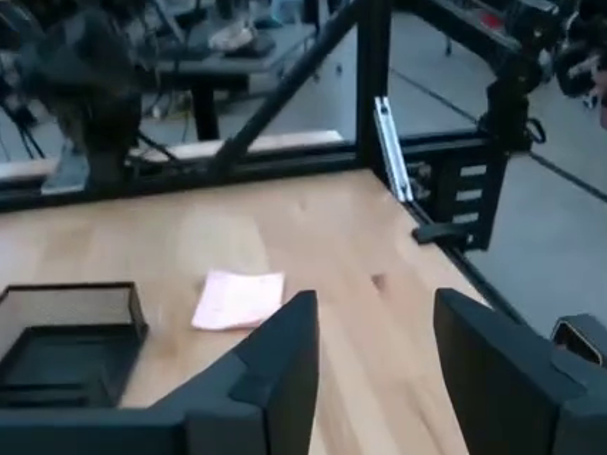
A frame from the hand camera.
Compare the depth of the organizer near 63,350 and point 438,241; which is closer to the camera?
The organizer near 63,350.
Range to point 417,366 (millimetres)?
355 millimetres.
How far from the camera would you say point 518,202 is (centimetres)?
224.2 centimetres.
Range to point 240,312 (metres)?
0.414 metres.
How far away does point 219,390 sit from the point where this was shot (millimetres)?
63 millimetres.
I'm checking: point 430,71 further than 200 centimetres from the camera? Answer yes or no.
Yes.
